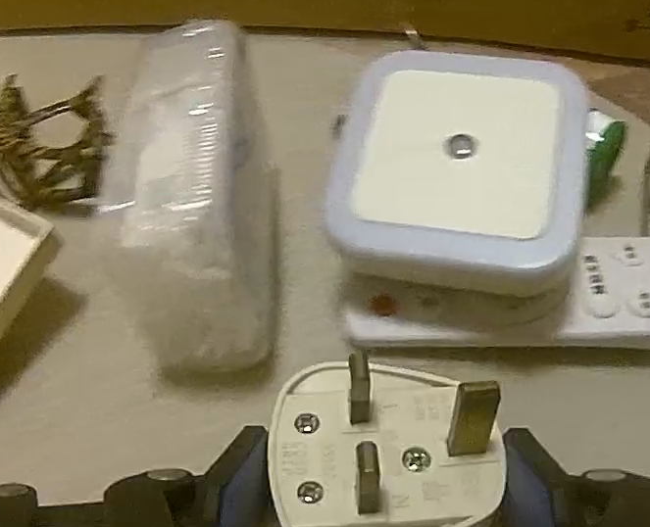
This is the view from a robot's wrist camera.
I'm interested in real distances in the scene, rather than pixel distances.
The spot at (166, 239) to the spot at (80, 458), how far? No need to be exact.

6 centimeters

The spot at (510, 159) to the spot at (616, 113), how far? No need to be exact.

12 centimeters

The spot at (218, 378) to the spot at (481, 80), how far? No need to be exact.

10 centimeters

Checking: how far is the spot at (510, 159) from my camera right now? No need to be exact.

17 centimeters

how far away is the spot at (166, 239) from the camera in this shot
No need to be exact.

15 centimeters

How far is the spot at (347, 248) from me, looking through this camera? No need to be exact.

17 centimeters

Going by depth from the camera, is the spot at (218, 378) the nearer one relative to the spot at (616, 113)? (Y/N)

Y

